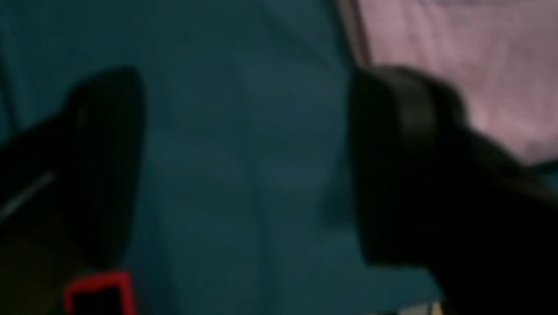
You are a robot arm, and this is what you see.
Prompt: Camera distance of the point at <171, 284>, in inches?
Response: The depth is 8.3 inches.

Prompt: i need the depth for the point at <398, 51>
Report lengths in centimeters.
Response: The point at <398, 51> sits about 20.2 centimeters away.

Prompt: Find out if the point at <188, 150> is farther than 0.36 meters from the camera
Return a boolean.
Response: false

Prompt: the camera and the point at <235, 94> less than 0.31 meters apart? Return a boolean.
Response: true

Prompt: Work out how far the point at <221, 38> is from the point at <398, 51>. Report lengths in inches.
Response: Around 3.0 inches, point to point.

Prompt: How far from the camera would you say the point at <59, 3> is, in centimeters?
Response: Approximately 20.4 centimeters.

